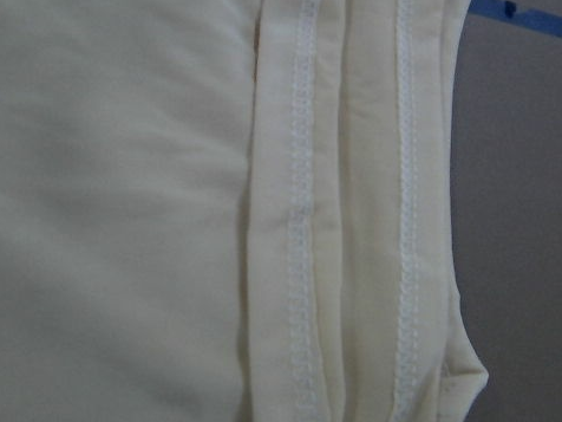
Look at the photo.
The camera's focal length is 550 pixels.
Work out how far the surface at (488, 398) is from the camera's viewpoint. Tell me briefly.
181 mm from the camera.
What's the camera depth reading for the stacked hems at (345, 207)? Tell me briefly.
The camera is 183 mm from the stacked hems at (345, 207).
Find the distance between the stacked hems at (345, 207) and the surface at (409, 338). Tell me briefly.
~47 mm
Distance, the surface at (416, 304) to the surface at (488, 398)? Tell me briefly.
40 mm or so.
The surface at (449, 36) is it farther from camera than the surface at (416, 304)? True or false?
True.
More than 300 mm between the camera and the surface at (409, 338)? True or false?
False.
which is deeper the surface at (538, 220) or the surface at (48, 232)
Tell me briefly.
The surface at (538, 220) is the more distant one.
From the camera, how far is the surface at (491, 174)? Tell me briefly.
Looks like 200 mm.
